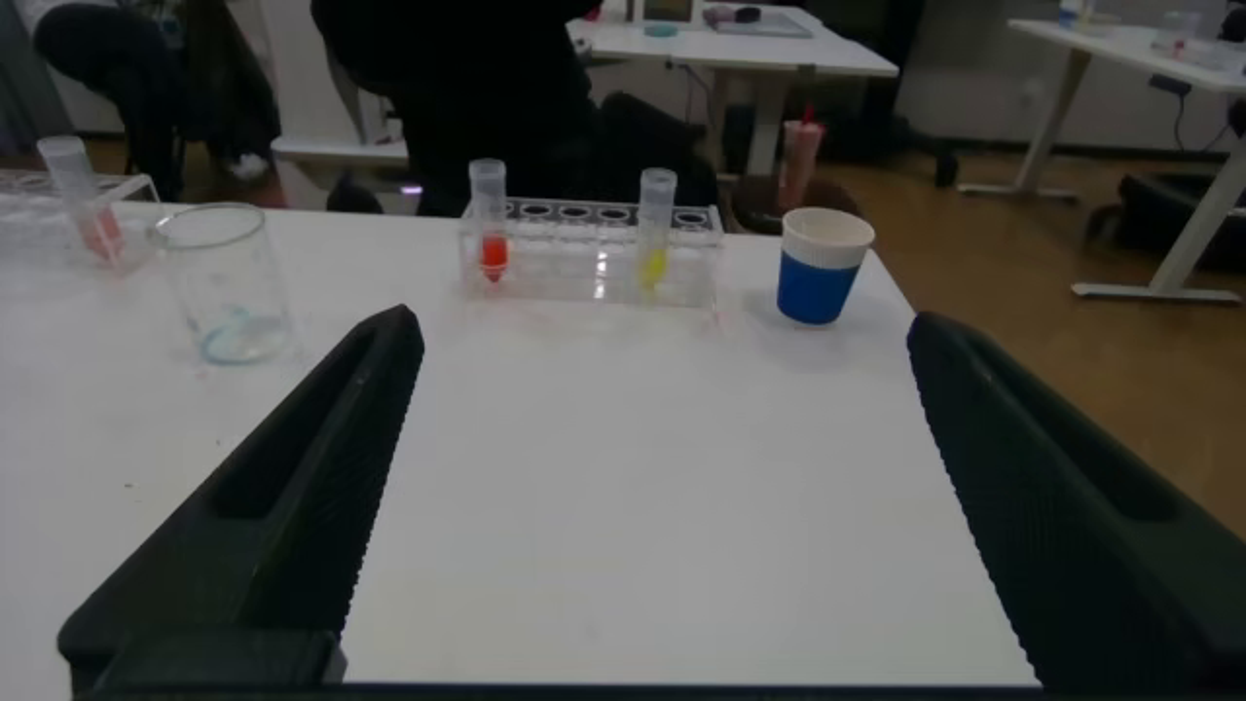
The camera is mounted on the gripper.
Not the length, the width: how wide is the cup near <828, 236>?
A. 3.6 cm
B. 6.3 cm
B. 6.3 cm
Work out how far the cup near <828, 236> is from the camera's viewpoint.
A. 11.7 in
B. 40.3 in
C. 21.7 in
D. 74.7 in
C. 21.7 in
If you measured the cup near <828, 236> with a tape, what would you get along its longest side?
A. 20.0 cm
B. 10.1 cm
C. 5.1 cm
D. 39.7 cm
B. 10.1 cm
